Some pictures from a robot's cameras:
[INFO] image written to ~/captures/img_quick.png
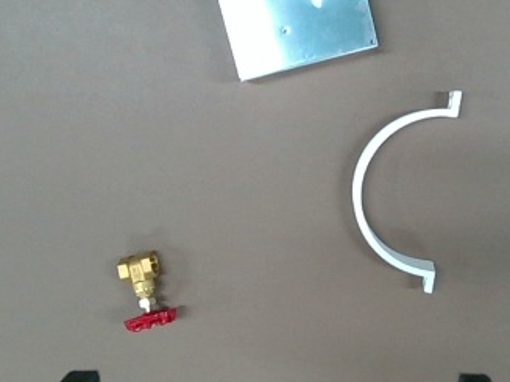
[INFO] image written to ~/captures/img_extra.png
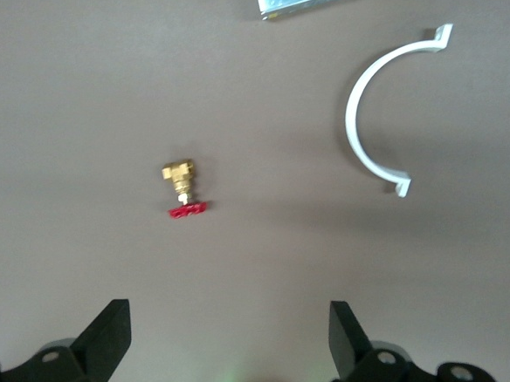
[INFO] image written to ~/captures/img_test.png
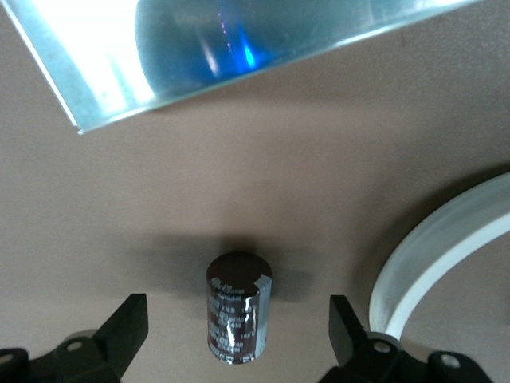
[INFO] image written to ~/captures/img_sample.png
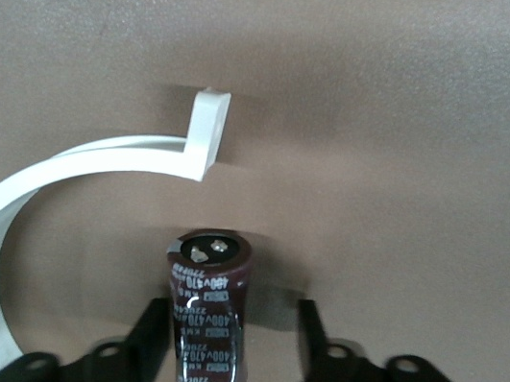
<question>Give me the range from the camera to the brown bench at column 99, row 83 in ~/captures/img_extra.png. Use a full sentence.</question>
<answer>As far as I can tell, the brown bench at column 99, row 83 in ~/captures/img_extra.png is 0.436 m from the camera.</answer>
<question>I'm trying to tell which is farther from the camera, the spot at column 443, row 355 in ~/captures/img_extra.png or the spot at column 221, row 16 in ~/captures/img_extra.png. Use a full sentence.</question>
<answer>Measured from the camera, the farther of the spot at column 443, row 355 in ~/captures/img_extra.png and the spot at column 221, row 16 in ~/captures/img_extra.png is the spot at column 443, row 355 in ~/captures/img_extra.png.</answer>
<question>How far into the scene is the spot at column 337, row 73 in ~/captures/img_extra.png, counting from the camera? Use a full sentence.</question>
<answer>The image puts the spot at column 337, row 73 in ~/captures/img_extra.png at a depth of 0.412 m.</answer>
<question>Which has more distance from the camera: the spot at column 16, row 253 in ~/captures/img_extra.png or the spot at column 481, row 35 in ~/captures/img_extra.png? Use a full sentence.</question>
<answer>In terms of distance to the camera, between the spot at column 481, row 35 in ~/captures/img_extra.png and the spot at column 16, row 253 in ~/captures/img_extra.png the larger belongs to the spot at column 16, row 253 in ~/captures/img_extra.png.</answer>
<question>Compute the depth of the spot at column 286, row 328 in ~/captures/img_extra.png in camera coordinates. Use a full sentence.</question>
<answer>The estimated depth of the spot at column 286, row 328 in ~/captures/img_extra.png from the camera is 0.529 m.</answer>
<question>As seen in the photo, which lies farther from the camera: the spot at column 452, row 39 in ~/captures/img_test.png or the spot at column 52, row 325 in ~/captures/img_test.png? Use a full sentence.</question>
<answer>Of the spot at column 452, row 39 in ~/captures/img_test.png and the spot at column 52, row 325 in ~/captures/img_test.png, the more distant from the viewpoint is the spot at column 52, row 325 in ~/captures/img_test.png.</answer>
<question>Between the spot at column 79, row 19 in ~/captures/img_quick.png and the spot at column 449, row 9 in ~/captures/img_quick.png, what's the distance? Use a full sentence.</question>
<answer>The spot at column 449, row 9 in ~/captures/img_quick.png lies at a distance from the spot at column 79, row 19 in ~/captures/img_quick.png of about 0.359 m.</answer>
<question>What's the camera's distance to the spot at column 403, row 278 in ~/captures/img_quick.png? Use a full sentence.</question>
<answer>The spot at column 403, row 278 in ~/captures/img_quick.png is at a depth of 0.612 m.</answer>
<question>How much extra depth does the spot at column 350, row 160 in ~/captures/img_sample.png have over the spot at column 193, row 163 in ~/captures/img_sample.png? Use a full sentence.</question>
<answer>The range offset of the spot at column 350, row 160 in ~/captures/img_sample.png beyond the spot at column 193, row 163 in ~/captures/img_sample.png is 0.025 m.</answer>
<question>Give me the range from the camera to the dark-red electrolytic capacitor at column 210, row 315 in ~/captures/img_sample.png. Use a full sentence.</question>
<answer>Relative to the camera, the dark-red electrolytic capacitor at column 210, row 315 in ~/captures/img_sample.png sits at a depth of 0.126 m.</answer>
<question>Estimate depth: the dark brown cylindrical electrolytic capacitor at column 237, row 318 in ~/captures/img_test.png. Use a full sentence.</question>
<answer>The estimated depth of the dark brown cylindrical electrolytic capacitor at column 237, row 318 in ~/captures/img_test.png from the camera is 0.135 m.</answer>
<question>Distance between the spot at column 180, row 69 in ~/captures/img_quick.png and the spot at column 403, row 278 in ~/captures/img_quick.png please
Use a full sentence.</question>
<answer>The Euclidean distance from the spot at column 180, row 69 in ~/captures/img_quick.png to the spot at column 403, row 278 in ~/captures/img_quick.png measures 0.307 m.</answer>
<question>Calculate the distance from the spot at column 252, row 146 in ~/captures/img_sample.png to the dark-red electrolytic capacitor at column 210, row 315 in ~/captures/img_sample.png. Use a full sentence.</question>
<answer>The distance from the spot at column 252, row 146 in ~/captures/img_sample.png to the dark-red electrolytic capacitor at column 210, row 315 in ~/captures/img_sample.png is 0.060 m.</answer>
